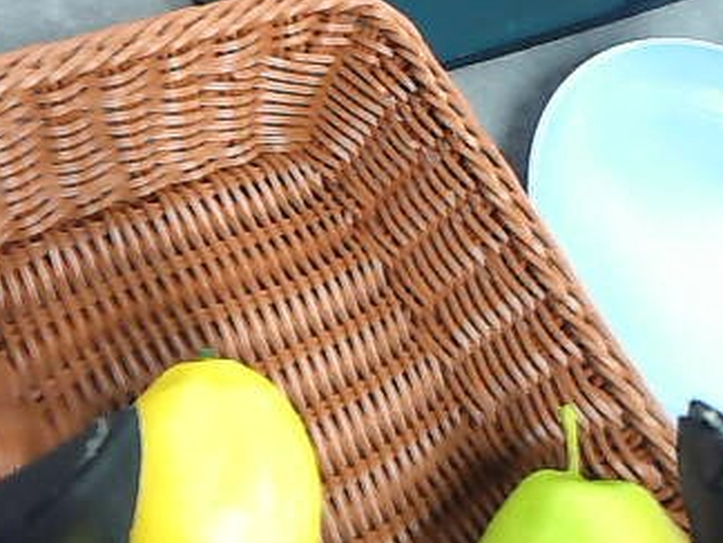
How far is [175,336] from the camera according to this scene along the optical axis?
0.336 meters

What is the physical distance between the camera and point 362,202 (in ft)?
1.225

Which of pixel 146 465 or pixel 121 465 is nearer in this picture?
pixel 121 465

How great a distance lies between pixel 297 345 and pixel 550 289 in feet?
0.288

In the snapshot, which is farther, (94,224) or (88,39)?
(94,224)

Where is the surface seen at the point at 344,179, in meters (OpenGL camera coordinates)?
(-0.006, 0.034, -0.377)

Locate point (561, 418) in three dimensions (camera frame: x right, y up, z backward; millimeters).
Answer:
(66, -49, -336)

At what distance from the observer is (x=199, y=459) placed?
26.7 cm

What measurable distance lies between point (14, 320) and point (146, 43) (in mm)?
96

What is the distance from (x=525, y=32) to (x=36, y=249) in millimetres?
233

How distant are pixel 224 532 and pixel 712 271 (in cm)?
26.4

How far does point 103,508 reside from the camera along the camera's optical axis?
0.383 ft

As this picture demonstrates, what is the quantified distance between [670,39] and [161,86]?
243 millimetres

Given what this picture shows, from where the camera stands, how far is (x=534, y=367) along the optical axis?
339 millimetres

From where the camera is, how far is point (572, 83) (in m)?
0.435

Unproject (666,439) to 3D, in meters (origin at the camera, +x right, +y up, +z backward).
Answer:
(0.096, -0.053, -0.318)

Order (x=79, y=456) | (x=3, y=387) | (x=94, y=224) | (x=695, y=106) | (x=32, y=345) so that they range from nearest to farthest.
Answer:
1. (x=79, y=456)
2. (x=3, y=387)
3. (x=32, y=345)
4. (x=94, y=224)
5. (x=695, y=106)

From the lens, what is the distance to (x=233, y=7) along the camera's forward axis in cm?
33.1

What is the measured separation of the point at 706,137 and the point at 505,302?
18.4 centimetres

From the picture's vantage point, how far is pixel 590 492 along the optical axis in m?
0.296

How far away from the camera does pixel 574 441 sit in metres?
0.314

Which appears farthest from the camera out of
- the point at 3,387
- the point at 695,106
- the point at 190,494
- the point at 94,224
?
the point at 695,106

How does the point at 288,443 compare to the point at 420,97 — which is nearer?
the point at 288,443
